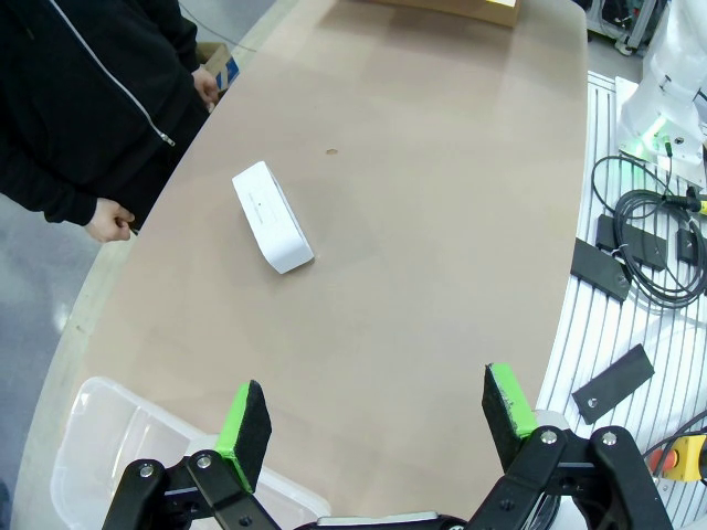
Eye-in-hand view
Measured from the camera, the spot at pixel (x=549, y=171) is 0.504 m away.
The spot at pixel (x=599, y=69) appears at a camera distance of 1.661 m.
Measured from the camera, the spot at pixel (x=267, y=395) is 0.453 m away.
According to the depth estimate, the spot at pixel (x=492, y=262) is 0.473 m from the camera.
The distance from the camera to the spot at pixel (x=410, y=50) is 0.614 m.
